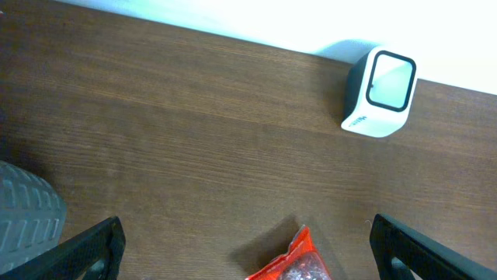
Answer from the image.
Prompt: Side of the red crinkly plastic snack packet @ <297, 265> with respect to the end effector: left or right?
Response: Right.

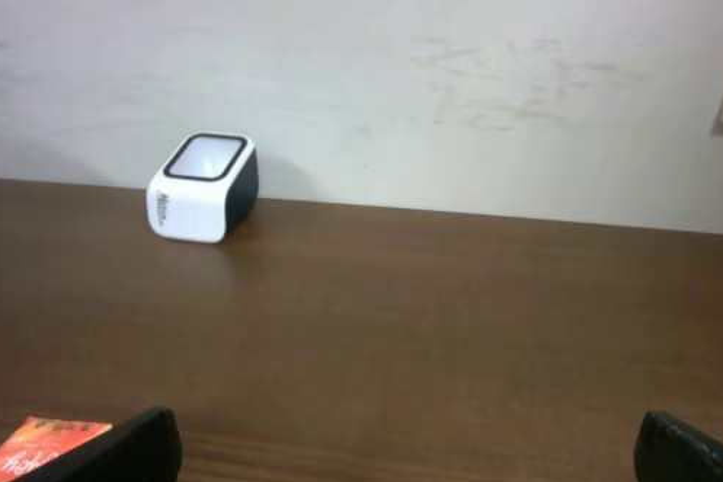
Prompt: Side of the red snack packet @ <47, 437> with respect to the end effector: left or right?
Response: Left.

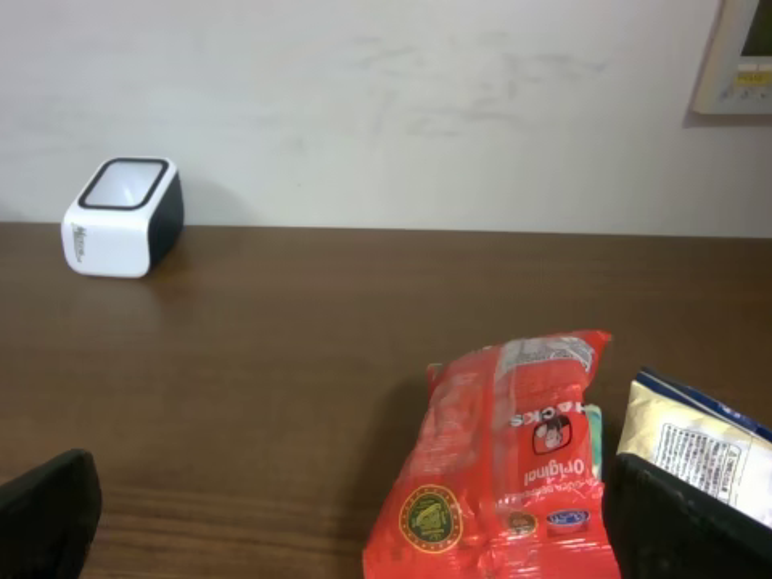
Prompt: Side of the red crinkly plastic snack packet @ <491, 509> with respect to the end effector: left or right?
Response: Right.

